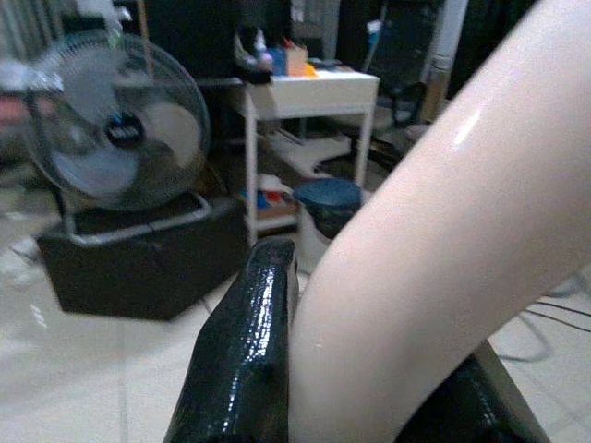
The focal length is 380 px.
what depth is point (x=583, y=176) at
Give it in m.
Depth: 0.055 meters.
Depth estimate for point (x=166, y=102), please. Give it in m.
Estimated at 0.932 meters.
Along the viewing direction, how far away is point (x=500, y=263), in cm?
Estimated at 6.1 centimeters.
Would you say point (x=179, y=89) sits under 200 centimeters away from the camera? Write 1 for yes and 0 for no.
1
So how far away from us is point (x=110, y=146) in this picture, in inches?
Around 35.7 inches.
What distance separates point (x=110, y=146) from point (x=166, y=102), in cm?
They're about 17.3 centimeters apart.
